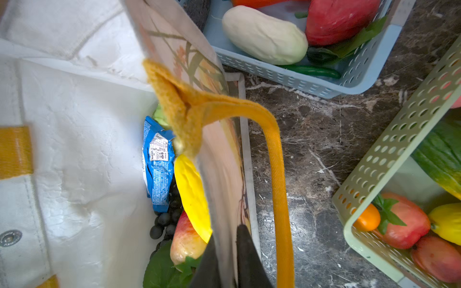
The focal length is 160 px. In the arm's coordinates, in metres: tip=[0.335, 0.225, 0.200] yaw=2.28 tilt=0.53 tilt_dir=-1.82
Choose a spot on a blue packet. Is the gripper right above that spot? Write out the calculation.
Blue packet: at (157, 146)
Going straight down, the gripper lands at: (264, 169)
Error right in the picture ≈ -0.127 m
Error up in the picture ≈ 0.041 m
Picture right, in the arm's axes = (cos(yaw), sin(yaw)) = (cos(2.28), sin(2.28)) = (-0.651, 0.759)
Picture up, in the arm's axes = (-sin(yaw), cos(yaw)) = (-0.759, -0.651)
Move = error right · picture right + error up · picture up = -0.127 · (-0.651, 0.759) + 0.041 · (-0.759, -0.651) = (0.052, -0.123) m
Goal = tip + move = (0.335, 0.225) + (0.052, -0.123) = (0.387, 0.102) m
Distance to move = √(0.052² + (-0.123)²) = 0.134 m
Lined up (within 0.02 m)? 0.134 ≥ 0.02, so no
